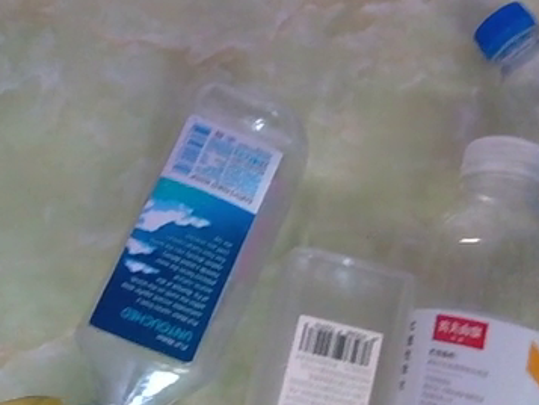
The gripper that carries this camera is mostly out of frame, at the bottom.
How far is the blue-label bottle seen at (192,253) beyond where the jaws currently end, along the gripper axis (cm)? 11.8
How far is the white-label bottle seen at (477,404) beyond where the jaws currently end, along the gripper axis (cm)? 8.9
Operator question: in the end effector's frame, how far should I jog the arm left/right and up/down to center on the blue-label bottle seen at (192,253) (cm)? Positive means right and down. (-6.6, 5.3)
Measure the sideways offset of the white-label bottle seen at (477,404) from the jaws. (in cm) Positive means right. 4.3
